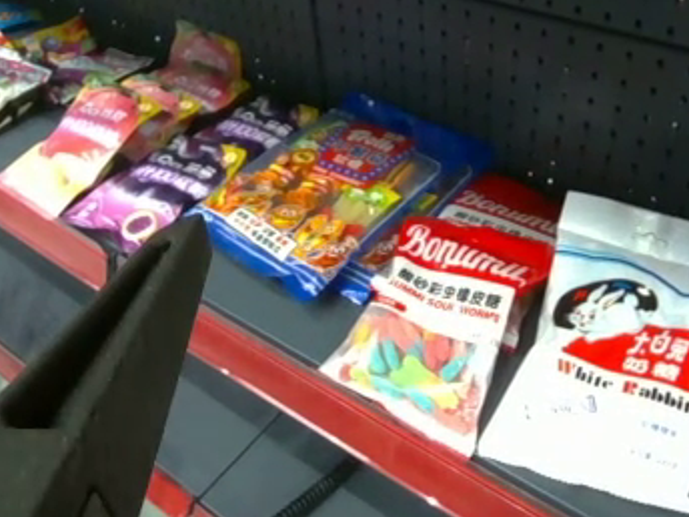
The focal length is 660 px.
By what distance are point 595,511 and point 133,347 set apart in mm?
383

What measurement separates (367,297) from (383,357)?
0.08 metres

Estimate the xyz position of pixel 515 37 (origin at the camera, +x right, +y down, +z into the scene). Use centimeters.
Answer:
(15.0, -19.1, 56.0)

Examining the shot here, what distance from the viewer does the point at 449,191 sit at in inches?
24.08

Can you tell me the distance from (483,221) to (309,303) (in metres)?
0.17

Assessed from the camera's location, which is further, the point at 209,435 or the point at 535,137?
the point at 209,435

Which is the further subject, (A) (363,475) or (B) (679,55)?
(A) (363,475)

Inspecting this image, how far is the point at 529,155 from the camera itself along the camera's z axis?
62.7cm

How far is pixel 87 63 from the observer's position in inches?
35.25

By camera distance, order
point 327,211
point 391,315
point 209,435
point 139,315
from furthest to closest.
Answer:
1. point 209,435
2. point 327,211
3. point 391,315
4. point 139,315

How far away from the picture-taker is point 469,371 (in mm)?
454

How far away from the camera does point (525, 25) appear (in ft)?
1.79

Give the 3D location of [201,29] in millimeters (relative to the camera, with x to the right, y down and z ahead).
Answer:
(-171, -281, 832)

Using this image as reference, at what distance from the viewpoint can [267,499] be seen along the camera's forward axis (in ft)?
2.81

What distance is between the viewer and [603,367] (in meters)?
0.43

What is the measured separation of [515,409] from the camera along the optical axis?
1.421 feet

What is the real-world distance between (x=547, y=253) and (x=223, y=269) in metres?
0.27

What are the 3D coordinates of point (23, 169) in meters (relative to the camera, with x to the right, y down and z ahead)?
(-0.325, -0.091, 0.714)

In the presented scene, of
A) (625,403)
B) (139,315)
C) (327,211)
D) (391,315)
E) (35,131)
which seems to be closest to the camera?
(139,315)

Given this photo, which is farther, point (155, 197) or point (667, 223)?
point (155, 197)

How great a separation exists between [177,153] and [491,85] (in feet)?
1.08

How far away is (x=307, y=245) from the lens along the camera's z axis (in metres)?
0.55

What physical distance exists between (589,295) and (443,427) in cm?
14.0
